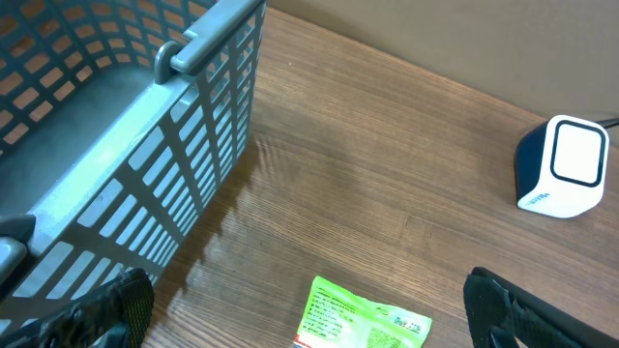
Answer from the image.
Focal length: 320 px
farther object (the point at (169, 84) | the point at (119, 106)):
the point at (119, 106)
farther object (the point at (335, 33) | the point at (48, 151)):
the point at (335, 33)
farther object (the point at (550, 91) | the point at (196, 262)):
the point at (550, 91)
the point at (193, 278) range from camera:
36.5 cm
